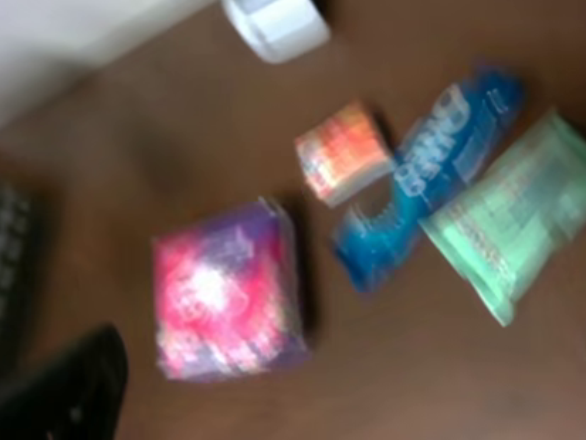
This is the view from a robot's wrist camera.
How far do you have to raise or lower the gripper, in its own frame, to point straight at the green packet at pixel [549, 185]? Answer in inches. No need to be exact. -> down by 2 inches
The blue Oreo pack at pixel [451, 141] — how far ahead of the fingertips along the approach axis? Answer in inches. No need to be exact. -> ~10 inches
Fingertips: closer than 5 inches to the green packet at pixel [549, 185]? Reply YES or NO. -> NO
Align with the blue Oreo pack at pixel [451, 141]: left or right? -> right
